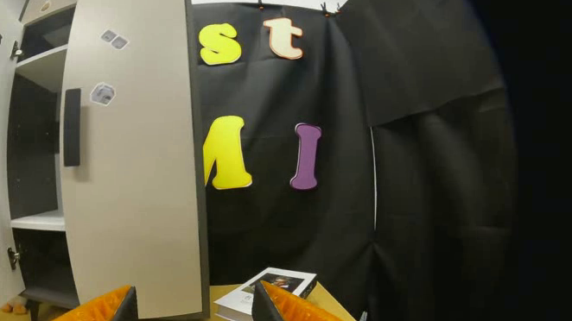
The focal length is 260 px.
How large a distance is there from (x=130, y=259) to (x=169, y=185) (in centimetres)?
15.9

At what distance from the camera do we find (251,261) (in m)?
1.003

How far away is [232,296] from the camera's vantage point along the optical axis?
494 mm

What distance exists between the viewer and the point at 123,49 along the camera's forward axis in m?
0.370

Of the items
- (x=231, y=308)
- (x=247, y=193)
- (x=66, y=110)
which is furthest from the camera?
(x=247, y=193)

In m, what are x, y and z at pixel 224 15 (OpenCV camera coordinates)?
(-0.204, -0.833, 1.070)

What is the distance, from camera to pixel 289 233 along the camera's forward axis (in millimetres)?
1075

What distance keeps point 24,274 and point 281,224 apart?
95.7 centimetres

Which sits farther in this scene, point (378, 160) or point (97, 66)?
point (378, 160)

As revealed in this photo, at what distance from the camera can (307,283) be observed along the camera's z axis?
0.587 metres

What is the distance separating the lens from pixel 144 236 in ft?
1.166

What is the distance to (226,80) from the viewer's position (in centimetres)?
102.3

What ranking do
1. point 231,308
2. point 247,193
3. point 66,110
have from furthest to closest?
1. point 247,193
2. point 231,308
3. point 66,110

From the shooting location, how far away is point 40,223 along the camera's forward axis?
369 millimetres

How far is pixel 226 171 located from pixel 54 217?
0.641m

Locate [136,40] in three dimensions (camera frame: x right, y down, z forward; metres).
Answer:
(-0.247, -0.276, 0.384)

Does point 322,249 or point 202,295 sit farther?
point 322,249

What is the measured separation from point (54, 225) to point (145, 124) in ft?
1.107

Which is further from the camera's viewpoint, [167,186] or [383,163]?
[383,163]

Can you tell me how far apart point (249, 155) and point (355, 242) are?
2.279ft

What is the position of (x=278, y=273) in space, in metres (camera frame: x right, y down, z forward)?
(-0.002, 0.339, 0.653)

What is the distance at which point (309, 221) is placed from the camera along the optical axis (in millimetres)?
1114

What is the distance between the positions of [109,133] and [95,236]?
198 millimetres
